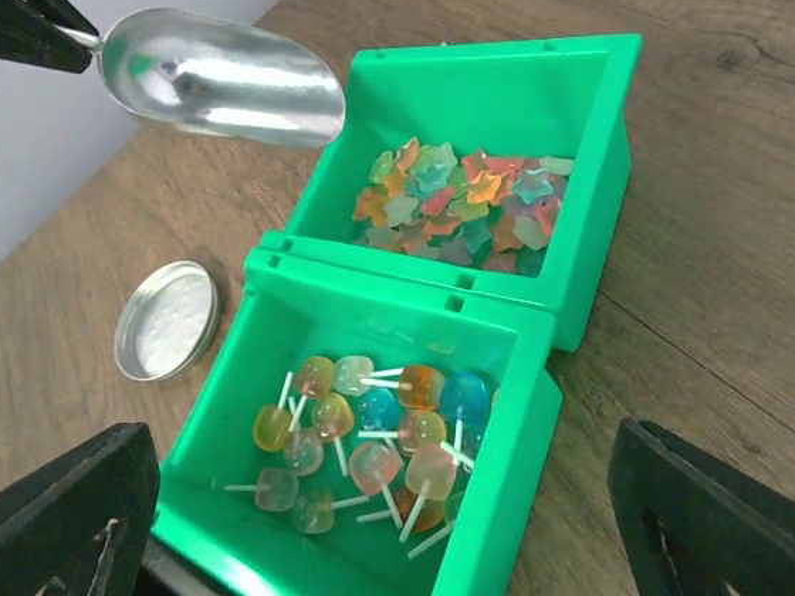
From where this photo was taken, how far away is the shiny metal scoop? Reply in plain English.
In this image, the depth of the shiny metal scoop is roughly 265 mm.

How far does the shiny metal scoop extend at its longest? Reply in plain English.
End to end, the shiny metal scoop spans about 121 mm.

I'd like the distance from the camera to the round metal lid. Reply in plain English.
The round metal lid sits 380 mm from the camera.

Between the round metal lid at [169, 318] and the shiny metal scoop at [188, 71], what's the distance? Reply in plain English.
The Euclidean distance from the round metal lid at [169, 318] to the shiny metal scoop at [188, 71] measures 183 mm.

